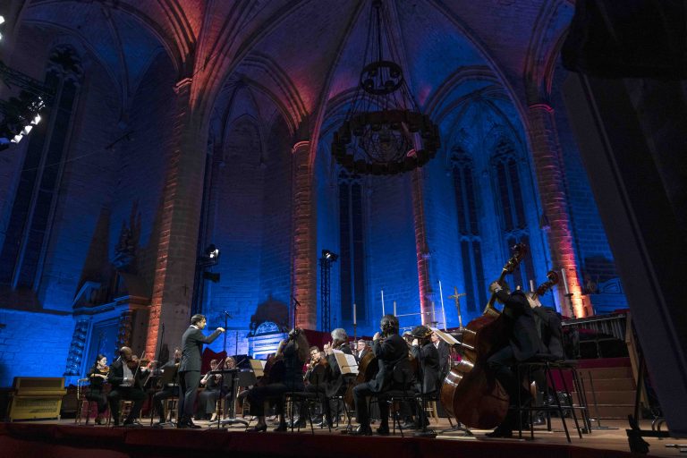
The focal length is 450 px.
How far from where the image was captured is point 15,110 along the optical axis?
31.2 feet

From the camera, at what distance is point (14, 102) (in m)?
9.64

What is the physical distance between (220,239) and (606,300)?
13.3 m

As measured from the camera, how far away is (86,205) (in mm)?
14727

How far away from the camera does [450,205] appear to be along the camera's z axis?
19328 mm

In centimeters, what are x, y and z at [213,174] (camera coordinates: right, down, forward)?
(-528, -220, 1834)

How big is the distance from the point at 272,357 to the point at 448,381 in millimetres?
3054

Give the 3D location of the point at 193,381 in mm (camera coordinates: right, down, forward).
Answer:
(-2071, 2108, 6250)

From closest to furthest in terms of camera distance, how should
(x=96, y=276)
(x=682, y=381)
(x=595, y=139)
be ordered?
(x=682, y=381), (x=595, y=139), (x=96, y=276)

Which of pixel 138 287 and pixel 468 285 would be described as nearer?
pixel 138 287

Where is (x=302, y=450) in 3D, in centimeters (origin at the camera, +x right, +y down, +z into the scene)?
(-37, 200, 408)

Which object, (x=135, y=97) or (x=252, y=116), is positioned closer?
(x=135, y=97)

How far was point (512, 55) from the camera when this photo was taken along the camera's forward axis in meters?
15.5

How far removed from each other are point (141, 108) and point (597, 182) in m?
16.4

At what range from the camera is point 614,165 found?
2.00m

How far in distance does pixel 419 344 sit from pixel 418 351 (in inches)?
11.8

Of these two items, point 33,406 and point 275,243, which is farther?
point 275,243

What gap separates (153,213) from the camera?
1284 centimetres

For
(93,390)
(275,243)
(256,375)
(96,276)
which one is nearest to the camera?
(256,375)

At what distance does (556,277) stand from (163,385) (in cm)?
608

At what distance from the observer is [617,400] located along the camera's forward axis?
7.00 meters

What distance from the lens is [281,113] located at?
18.2 m

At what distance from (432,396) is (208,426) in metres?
3.62
